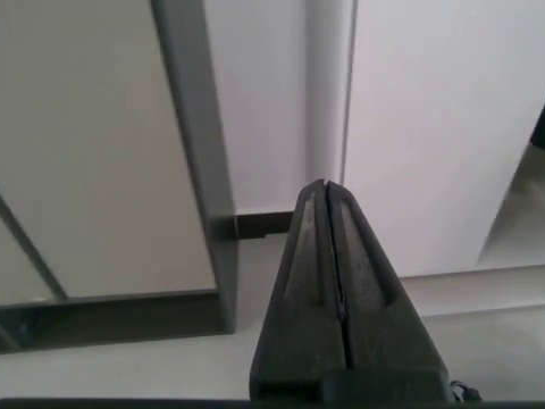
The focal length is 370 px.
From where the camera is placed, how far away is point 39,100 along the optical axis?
0.41 m

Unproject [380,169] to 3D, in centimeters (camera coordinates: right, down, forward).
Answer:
(14.5, -4.6, 48.6)

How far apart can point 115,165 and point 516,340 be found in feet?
2.45

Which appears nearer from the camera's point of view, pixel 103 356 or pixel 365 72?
pixel 365 72

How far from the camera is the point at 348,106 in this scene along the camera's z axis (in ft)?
1.41

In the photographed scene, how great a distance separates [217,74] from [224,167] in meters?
0.17

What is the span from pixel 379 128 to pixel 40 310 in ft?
2.30

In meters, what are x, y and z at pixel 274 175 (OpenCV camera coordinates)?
(0.006, -0.063, 0.812)

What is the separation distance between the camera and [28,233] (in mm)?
523

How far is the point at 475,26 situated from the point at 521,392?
0.59 m

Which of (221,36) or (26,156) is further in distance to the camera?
(221,36)

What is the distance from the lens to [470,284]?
0.71m

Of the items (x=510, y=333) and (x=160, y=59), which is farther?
(x=510, y=333)

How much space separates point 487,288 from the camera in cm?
70.5

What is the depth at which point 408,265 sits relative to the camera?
609 millimetres

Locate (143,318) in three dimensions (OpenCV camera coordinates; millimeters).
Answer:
(-239, 213, 703)

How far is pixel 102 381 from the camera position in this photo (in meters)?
0.64

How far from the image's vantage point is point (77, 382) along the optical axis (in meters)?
0.65

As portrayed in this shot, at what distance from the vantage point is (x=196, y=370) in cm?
64.7

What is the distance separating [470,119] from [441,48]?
0.11 meters

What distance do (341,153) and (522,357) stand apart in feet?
1.75
